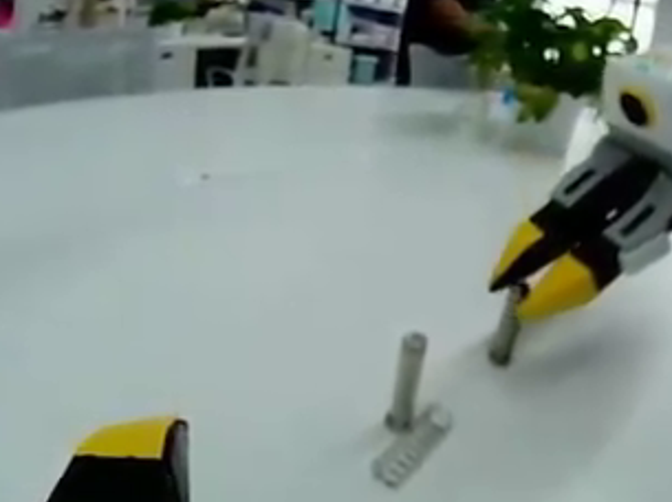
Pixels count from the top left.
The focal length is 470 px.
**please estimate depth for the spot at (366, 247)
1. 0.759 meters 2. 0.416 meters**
2

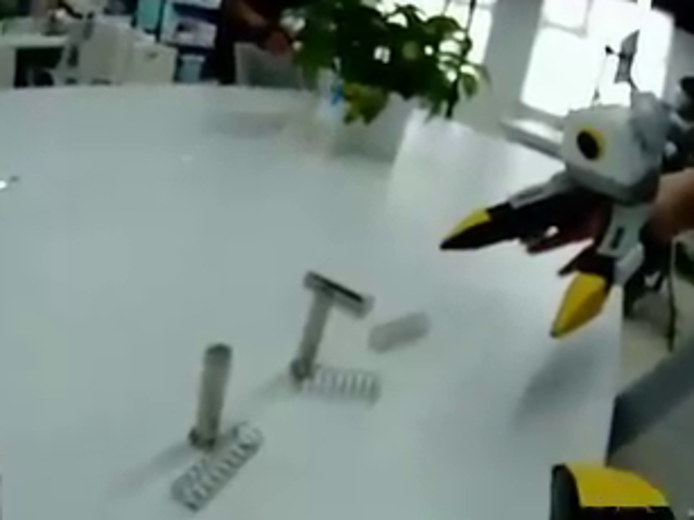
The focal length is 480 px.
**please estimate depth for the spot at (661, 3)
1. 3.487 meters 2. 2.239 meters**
1

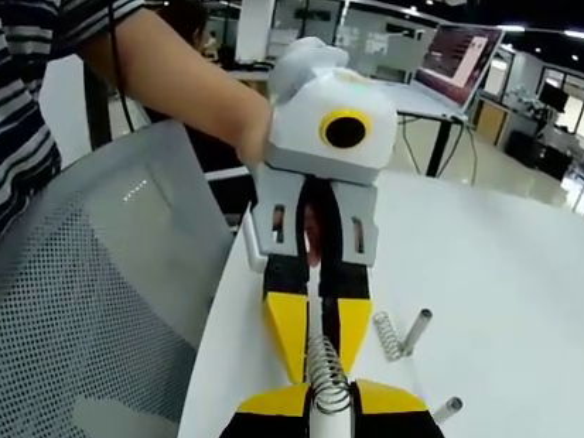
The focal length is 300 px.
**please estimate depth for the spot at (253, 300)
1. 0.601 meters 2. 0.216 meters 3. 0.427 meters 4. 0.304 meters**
4

